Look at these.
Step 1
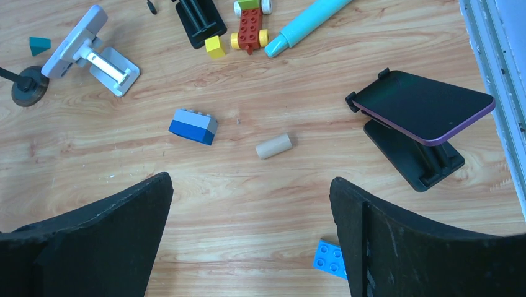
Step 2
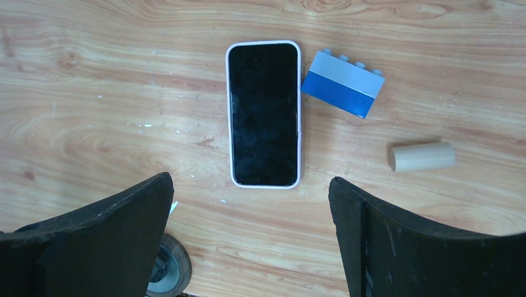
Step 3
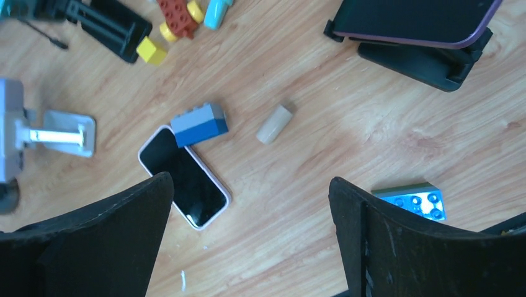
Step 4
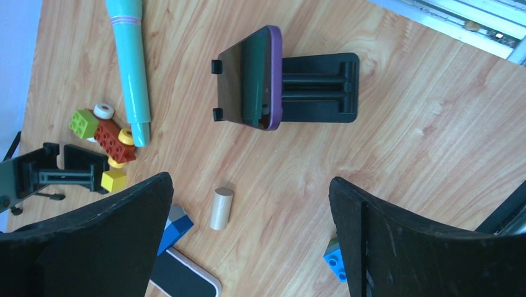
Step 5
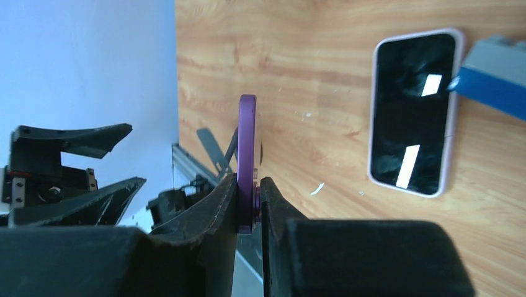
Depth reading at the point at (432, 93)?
233 mm
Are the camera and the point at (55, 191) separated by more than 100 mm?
Yes
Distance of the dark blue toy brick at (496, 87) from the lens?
183 mm
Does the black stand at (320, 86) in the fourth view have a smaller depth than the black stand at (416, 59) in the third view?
Yes
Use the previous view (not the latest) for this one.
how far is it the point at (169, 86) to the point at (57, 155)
288 mm
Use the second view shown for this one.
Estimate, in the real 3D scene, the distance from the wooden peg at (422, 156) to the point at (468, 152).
56 mm
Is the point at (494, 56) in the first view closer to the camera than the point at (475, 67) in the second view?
No
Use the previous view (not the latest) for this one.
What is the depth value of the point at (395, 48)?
251 mm
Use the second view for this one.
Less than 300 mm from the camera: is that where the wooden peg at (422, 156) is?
Yes
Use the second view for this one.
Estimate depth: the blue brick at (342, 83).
236 mm
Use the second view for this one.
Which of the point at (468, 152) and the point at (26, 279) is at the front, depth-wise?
The point at (26, 279)
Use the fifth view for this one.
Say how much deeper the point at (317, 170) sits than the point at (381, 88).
106 mm
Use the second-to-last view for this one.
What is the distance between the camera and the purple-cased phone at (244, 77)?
214 mm
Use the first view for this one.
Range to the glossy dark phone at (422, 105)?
273 mm
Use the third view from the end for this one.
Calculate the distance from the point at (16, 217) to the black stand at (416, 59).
714 mm
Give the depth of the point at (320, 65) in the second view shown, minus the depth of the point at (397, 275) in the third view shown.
163 mm
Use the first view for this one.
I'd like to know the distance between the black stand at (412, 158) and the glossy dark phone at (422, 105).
97 mm
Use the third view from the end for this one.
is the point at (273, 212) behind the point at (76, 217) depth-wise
Yes
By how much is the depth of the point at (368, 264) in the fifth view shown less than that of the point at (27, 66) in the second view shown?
298 mm
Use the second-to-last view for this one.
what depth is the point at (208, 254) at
387 mm
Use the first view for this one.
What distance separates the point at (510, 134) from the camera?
345 mm
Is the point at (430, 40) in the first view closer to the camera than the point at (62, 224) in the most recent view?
No
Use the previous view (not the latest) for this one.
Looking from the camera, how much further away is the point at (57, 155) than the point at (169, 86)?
111 mm
